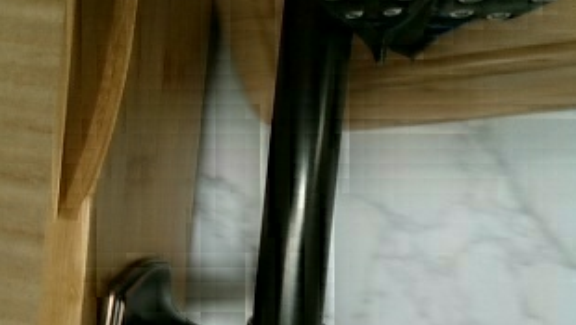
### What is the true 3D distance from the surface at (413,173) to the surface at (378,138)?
approximately 2.1 cm

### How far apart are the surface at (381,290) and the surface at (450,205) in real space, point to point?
approximately 4.7 cm

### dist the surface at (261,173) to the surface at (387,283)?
approximately 7.3 cm

